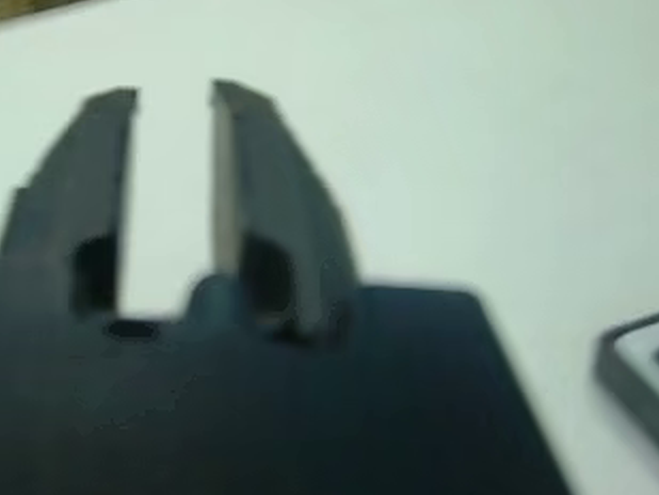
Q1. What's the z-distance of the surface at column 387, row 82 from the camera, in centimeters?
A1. 41.3 cm

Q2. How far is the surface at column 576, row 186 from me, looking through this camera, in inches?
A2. 12.5 in

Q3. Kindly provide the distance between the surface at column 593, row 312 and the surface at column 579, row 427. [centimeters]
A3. 5.0 cm

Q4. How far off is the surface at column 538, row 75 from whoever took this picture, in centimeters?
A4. 39.8 cm

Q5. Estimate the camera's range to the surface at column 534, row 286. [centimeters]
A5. 27.4 cm

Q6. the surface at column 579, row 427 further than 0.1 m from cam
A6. yes

